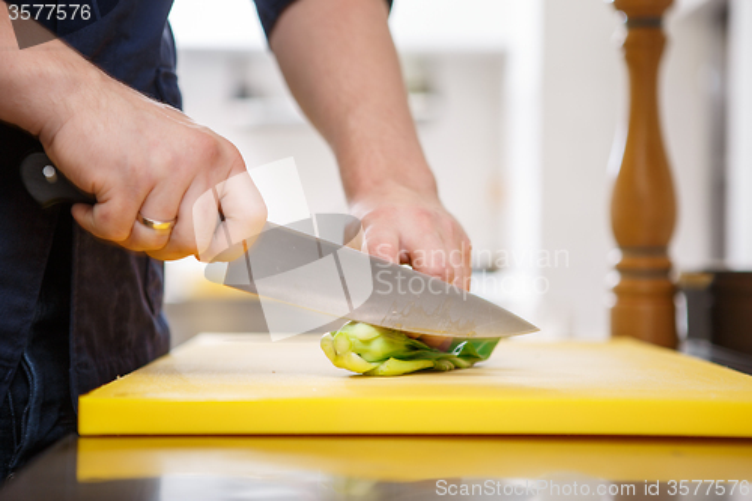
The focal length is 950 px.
1. Set the gripper width for the knife: how wide is it, in mm? Reply in plain English.
Around 56 mm, I'd say.
2. how long the knife is, in mm? Reply in plain English.
Estimated 326 mm.
3. How far apart, point to point, are the sliced green vegetable seen at (397, 351) and the knife seen at (324, 276), in mm? Reply in plain English.
That's roughly 65 mm.
4. Depth estimate for the knife, please. [mm] Reply in plain English.
It's 580 mm away.
